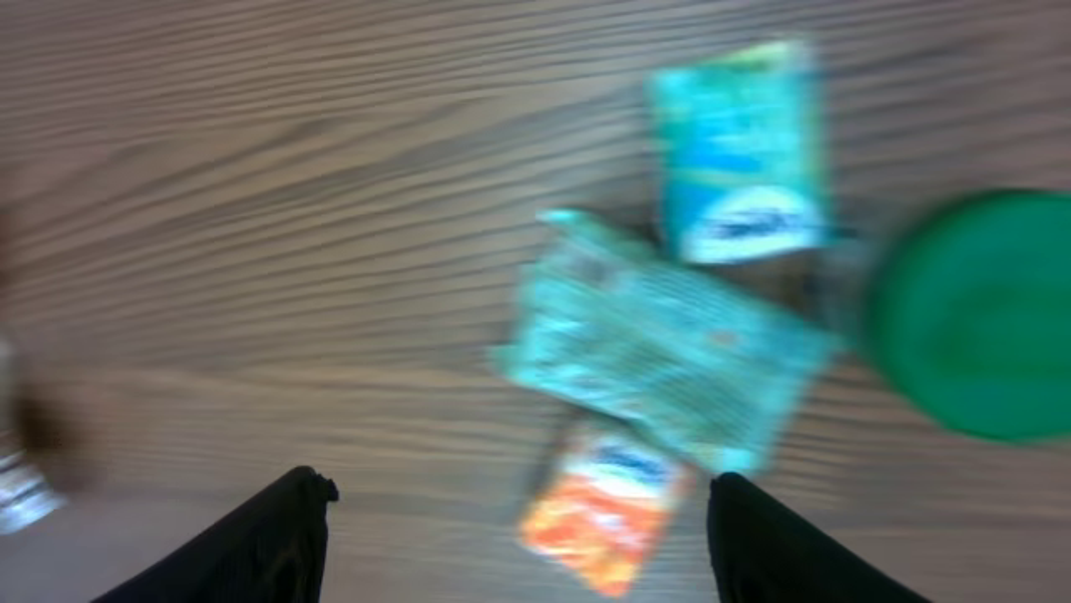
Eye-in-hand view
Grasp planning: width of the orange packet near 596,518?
A grasp on the orange packet near 596,518 requires a jaw opening of about 5.1 centimetres.
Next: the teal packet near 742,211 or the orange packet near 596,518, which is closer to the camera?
For the teal packet near 742,211 versus the orange packet near 596,518, closer to the camera is the teal packet.
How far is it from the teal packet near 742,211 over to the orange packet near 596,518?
The teal packet near 742,211 and the orange packet near 596,518 sit about 13.9 centimetres from each other.
